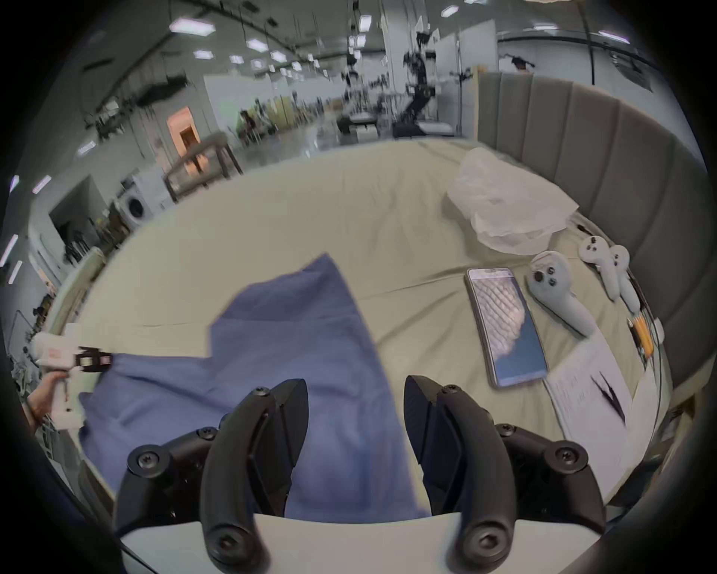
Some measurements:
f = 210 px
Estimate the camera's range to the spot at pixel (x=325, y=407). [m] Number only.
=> 0.169
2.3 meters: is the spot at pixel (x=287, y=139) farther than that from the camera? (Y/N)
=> Y
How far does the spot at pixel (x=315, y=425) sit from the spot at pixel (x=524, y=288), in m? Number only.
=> 0.297
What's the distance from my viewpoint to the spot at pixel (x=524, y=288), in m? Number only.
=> 0.229
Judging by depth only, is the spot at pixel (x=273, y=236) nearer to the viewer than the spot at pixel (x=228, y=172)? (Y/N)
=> Y
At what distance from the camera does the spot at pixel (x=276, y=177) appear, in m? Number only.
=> 0.607
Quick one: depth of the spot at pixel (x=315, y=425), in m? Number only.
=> 0.163
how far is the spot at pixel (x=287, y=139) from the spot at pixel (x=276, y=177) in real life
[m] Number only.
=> 4.878
